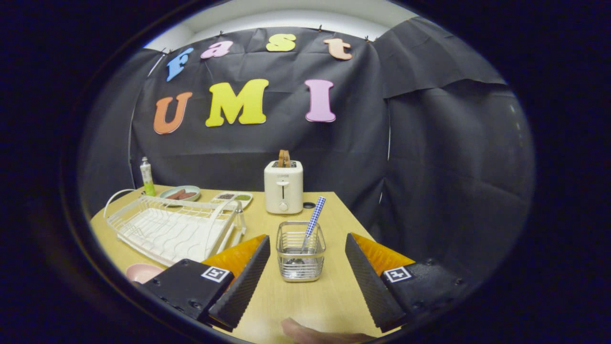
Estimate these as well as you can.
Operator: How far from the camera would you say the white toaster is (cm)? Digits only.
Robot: 45.1
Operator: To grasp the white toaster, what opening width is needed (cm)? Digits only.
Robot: 11.8
